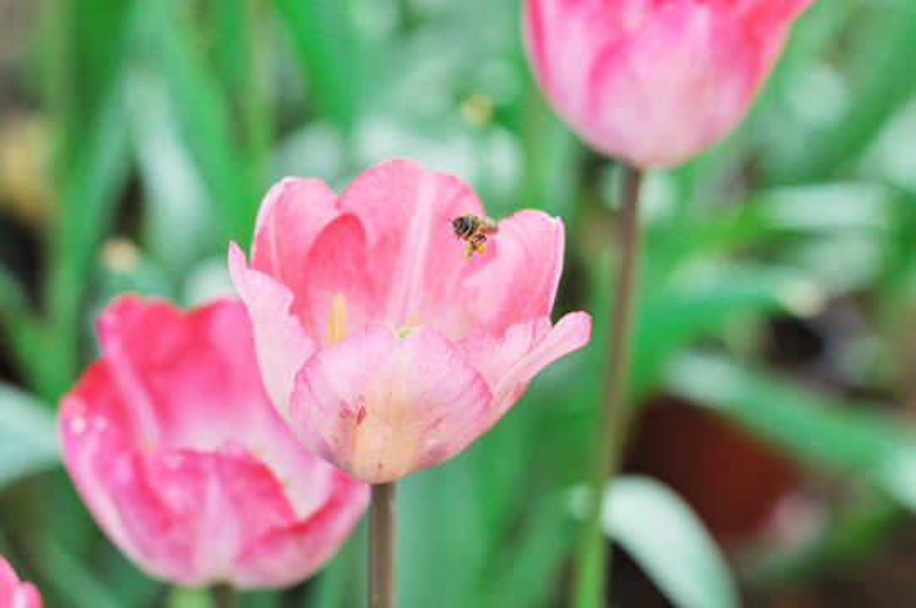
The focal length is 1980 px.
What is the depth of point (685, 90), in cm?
53.9
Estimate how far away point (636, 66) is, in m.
0.541
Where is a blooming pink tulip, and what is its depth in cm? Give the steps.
Location: (399, 316)
Edges: (237, 286), (582, 343)
Size in the image = sqrt((582 - 237)**2 + (343 - 286)**2) = 350 px
True size ~ 7.6 cm
Depth = focal length * true size / size in the image = 1980 * 7.6 / 350 = 43.0 cm
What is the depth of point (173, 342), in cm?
53.8
